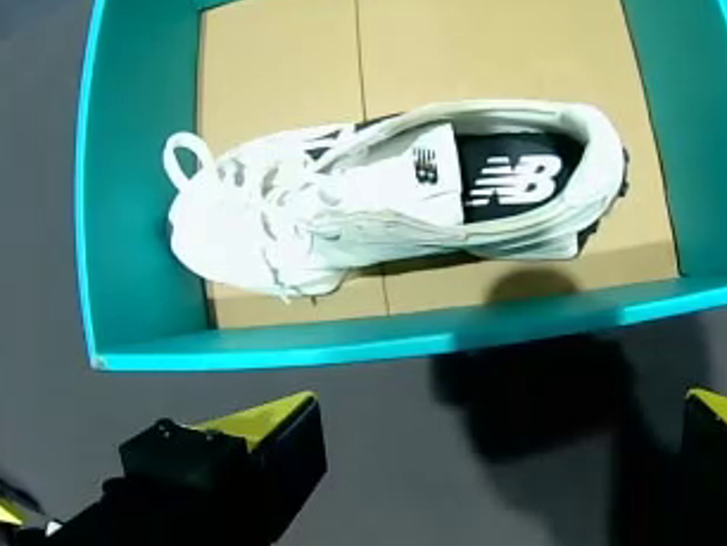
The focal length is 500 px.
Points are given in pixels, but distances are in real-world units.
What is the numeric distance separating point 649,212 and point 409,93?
0.19 m

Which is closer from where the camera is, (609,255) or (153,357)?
(153,357)

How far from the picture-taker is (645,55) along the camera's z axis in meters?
0.29

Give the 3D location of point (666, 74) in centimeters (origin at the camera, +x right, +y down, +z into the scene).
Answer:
(19.2, -13.0, 26.6)

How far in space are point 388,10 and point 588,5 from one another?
157 millimetres

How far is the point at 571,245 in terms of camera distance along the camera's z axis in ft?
0.99

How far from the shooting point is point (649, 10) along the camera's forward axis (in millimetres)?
267

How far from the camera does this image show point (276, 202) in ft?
0.92

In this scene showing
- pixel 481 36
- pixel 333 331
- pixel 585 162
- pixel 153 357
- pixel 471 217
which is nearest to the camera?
pixel 585 162

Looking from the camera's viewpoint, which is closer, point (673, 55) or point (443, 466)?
point (673, 55)

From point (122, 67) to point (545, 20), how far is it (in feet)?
1.01

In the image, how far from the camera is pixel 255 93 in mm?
377

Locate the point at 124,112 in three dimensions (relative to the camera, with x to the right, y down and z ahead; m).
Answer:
(-0.164, -0.097, 0.297)

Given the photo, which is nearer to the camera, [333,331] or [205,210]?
[333,331]

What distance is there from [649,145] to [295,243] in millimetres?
252

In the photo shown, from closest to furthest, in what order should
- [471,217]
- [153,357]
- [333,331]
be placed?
1. [153,357]
2. [333,331]
3. [471,217]

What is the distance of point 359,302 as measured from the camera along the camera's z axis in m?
0.35

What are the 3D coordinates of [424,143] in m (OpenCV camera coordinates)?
(0.030, -0.066, 0.252)

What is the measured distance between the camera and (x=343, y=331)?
0.27 meters

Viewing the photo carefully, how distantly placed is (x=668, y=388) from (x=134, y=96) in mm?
428

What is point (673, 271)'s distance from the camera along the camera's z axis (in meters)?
0.30

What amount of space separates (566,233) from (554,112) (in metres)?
0.06

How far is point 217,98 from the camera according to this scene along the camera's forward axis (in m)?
0.38
